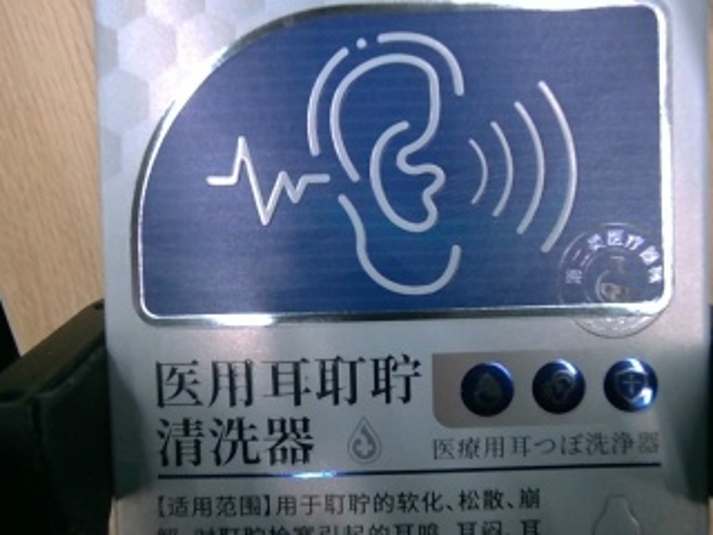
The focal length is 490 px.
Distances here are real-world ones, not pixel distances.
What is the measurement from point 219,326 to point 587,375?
52 millimetres

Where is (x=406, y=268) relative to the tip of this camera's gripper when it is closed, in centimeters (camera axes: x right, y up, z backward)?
(0.0, 0.6, 4.5)

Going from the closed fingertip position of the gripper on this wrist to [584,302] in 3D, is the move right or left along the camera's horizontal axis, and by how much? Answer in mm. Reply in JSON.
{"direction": "right", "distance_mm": 25}

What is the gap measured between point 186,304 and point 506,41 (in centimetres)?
5.8

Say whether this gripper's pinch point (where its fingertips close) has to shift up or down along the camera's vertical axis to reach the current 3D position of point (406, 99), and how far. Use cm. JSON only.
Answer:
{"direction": "up", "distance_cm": 3.0}

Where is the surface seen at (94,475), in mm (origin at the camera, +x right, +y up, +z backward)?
(-35, -28, -64)

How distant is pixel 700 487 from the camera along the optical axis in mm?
68

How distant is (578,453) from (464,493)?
0.017 m

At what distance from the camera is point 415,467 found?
0.221ft

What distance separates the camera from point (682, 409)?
68mm

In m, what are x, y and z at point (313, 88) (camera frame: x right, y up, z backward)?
(-0.006, 0.025, -0.067)

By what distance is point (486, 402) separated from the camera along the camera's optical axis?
68 millimetres

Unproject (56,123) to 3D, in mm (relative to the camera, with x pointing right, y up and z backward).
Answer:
(-65, 31, -103)

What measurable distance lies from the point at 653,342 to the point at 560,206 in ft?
0.076

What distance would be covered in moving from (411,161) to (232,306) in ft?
0.105

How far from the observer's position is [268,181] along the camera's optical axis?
68mm

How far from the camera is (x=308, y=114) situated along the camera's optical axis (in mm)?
67

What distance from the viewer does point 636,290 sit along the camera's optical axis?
0.068 metres

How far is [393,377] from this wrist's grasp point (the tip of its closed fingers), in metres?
0.046

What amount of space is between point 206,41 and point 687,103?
0.223 feet

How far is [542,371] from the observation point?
68 millimetres

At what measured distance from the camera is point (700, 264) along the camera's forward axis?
68 mm
